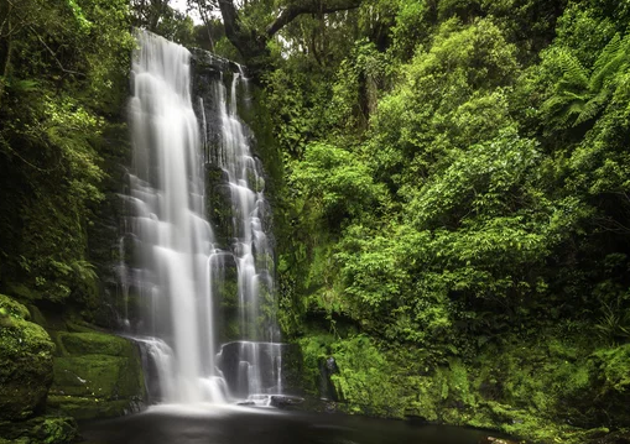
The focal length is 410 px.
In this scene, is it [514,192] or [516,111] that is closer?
[514,192]

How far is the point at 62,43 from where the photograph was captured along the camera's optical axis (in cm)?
1001

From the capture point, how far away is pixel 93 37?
1024cm

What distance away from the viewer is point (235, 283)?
1547cm

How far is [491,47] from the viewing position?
580 inches

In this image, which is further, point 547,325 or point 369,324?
point 369,324

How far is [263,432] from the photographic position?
933cm

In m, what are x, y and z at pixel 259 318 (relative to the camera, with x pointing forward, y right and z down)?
(15.40, -2.09, 3.64)

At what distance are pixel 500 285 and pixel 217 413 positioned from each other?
324 inches

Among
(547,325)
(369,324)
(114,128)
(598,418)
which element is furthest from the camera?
(114,128)

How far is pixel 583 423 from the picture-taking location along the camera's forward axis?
855 centimetres

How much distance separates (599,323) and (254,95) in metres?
17.9

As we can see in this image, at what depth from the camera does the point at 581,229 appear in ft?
29.8

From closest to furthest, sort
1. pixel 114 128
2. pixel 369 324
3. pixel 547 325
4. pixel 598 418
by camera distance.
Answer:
1. pixel 598 418
2. pixel 547 325
3. pixel 369 324
4. pixel 114 128

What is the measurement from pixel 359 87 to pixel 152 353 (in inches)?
595

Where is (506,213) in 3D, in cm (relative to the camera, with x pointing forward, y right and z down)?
(1111, 528, -24)

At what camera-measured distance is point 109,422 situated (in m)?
9.17

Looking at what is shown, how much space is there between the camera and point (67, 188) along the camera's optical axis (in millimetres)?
10330

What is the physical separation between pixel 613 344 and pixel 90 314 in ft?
43.7

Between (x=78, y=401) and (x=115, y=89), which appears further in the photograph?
(x=115, y=89)

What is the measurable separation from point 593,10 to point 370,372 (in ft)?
42.5

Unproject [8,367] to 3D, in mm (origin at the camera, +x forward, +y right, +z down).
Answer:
(6874, -5094, 2426)

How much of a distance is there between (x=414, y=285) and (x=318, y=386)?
14.5 feet
